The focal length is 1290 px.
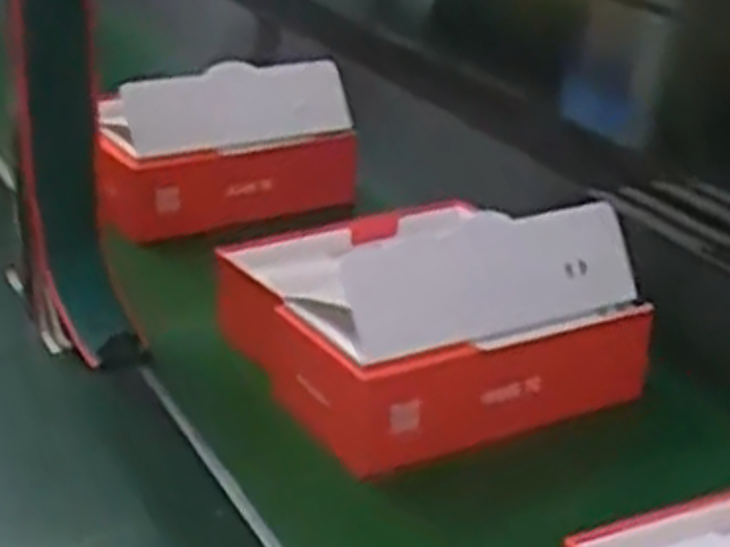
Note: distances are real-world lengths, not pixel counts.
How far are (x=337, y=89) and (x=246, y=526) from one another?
441mm

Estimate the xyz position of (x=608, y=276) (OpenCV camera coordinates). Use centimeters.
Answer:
(12.9, 0.2, 68.9)

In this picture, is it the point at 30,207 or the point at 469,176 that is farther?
the point at 469,176

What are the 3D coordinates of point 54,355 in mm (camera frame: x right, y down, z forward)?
(-177, 46, 724)

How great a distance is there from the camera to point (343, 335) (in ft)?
2.15

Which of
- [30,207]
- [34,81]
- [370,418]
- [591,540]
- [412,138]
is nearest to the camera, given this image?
[591,540]

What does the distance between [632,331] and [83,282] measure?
44.8cm

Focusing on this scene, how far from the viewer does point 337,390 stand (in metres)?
0.64

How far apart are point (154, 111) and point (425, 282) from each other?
32.0 cm

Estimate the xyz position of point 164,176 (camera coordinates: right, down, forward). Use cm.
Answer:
(-13.8, -6.7, 88.3)

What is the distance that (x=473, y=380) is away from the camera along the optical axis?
0.65m

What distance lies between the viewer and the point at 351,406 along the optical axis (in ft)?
2.06

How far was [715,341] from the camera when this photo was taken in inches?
33.38

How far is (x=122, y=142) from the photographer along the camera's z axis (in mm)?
893

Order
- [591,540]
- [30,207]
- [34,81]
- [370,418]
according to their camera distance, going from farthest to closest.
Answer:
[34,81] → [30,207] → [370,418] → [591,540]

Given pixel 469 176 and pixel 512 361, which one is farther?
pixel 469 176

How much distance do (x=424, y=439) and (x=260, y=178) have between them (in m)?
0.35

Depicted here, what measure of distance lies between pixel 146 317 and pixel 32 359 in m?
0.19

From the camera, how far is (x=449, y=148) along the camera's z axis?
994 mm

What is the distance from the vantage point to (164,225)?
0.90 m

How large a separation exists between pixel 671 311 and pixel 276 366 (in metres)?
0.29

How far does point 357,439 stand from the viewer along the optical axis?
24.90 inches

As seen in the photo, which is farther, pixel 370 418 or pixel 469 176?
pixel 469 176
